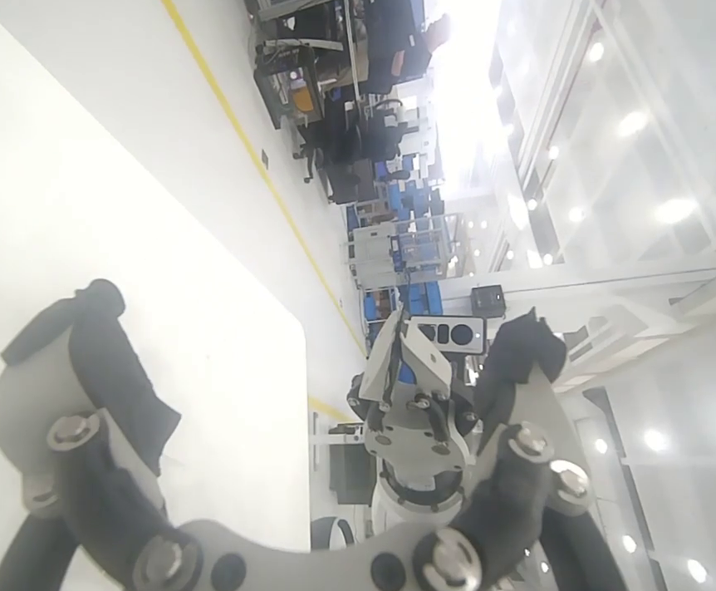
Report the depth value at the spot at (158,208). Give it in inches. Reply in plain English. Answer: The distance between the lens and the spot at (158,208) is 16 inches.
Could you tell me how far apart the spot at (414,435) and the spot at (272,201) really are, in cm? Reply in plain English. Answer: A string stretched from the spot at (414,435) to the spot at (272,201) would measure 272 centimeters.
